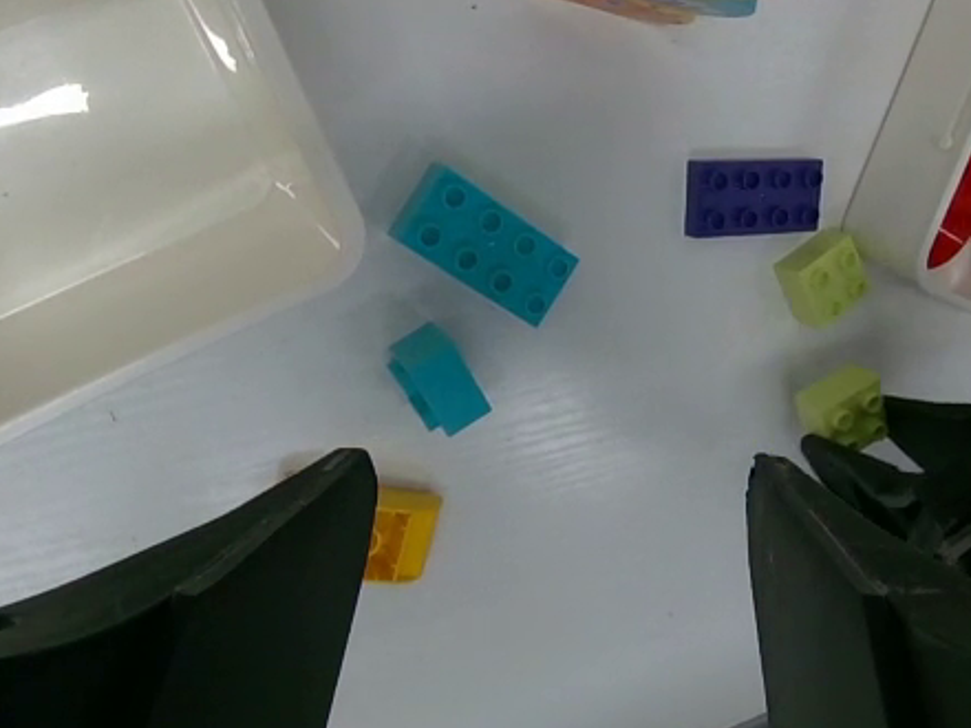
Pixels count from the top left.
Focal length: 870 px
**Question:** Tap the cyan lego at (x=455, y=226) on its left side, camera view. Does the cyan lego at (x=455, y=226) end up closer or farther, relative to the dark purple brick at (x=740, y=197)?
(A) closer
(B) farther
**Answer:** (A) closer

**Question:** Should I advise someone starting from the dark purple brick at (x=740, y=197) to search to the right in the image for the cyan lego at (x=455, y=226)?
(A) no
(B) yes
**Answer:** (A) no

